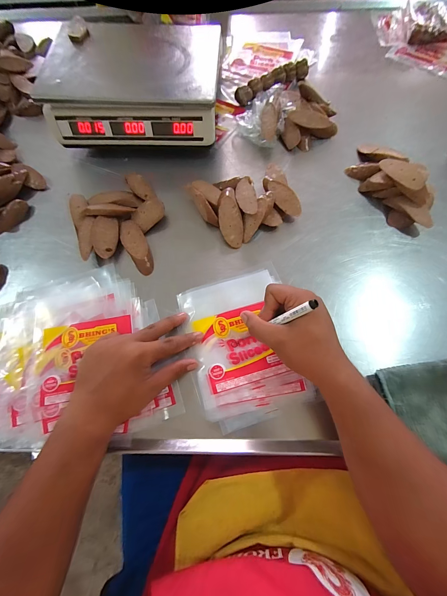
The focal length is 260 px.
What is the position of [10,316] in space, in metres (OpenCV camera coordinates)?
(-0.334, 0.029, 0.409)

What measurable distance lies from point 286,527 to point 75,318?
43.8 centimetres

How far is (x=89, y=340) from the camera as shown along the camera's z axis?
39.3 cm

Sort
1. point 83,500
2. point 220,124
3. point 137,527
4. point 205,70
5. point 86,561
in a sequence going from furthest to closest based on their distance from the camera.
point 86,561 > point 220,124 > point 205,70 > point 137,527 > point 83,500

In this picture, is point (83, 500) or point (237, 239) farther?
point (237, 239)

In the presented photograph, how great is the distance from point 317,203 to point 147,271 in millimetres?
331

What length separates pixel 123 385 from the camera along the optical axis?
319mm

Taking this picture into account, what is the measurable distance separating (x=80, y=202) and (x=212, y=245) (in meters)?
0.263

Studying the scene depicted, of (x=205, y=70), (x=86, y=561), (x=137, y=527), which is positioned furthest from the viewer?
(x=86, y=561)

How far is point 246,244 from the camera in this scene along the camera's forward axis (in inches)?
18.03

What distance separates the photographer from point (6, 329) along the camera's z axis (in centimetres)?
40.1

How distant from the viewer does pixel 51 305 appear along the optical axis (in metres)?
0.412

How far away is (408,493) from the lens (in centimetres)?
25.2

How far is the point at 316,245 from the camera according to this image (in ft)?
1.499

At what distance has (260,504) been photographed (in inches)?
14.71

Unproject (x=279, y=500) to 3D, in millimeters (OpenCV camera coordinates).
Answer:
(81, 292, 376)

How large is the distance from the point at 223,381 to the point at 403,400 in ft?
0.799

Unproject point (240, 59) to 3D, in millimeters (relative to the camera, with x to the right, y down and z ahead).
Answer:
(41, -583, 637)

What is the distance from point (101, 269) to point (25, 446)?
0.885 ft

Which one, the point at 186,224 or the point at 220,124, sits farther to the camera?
the point at 220,124

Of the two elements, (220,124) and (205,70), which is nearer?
(205,70)

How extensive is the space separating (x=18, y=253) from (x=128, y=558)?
1.719 ft

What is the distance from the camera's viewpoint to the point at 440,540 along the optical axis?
0.781ft
